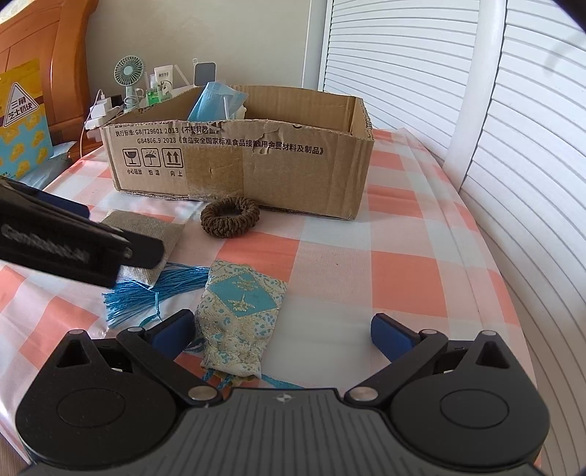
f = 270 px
From the viewpoint of this photo, the spot at column 340, row 259 is 19.6 cm away.
The spot at column 167, row 339 is at a depth of 10.1 cm.
From the viewpoint, the spot at column 167, row 46 is farther than the spot at column 137, row 367 by approximately 64.8 cm.
The nearer to the camera, of the spot at column 442, row 330 and the spot at column 275, row 234, is the spot at column 442, row 330.
